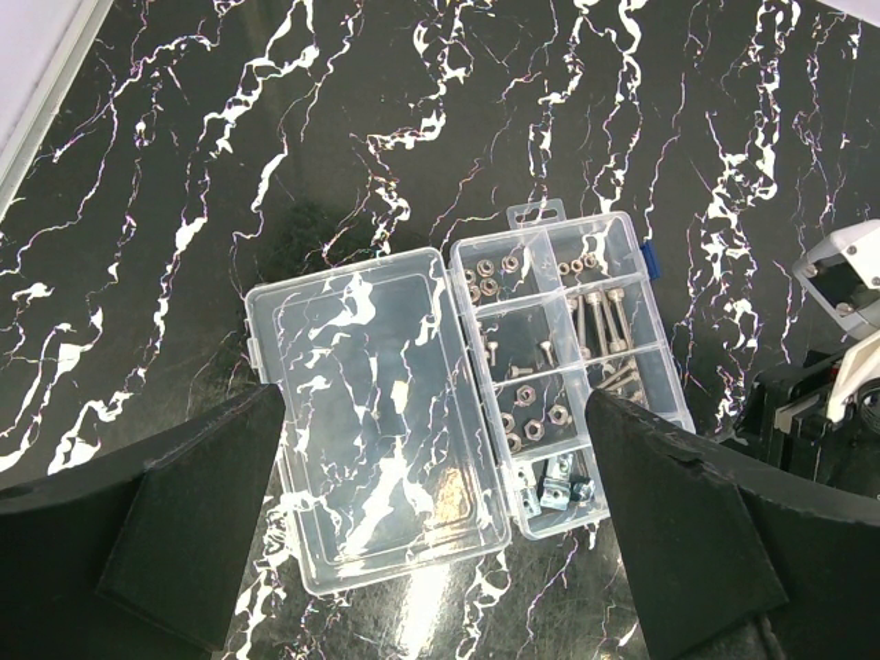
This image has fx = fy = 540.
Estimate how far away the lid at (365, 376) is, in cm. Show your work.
True span ≈ 21.0 cm
Opposite edges: (340, 268), (410, 570)
Span in the image = sqrt((410 - 340)^2 + (570 - 268)^2) = 310 px
Distance = focal length * true span / span in the image = 540 * 21.0 / 310 = 36.6 cm
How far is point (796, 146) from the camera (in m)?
0.463
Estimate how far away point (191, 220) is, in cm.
36.8
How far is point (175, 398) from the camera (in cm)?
34.8
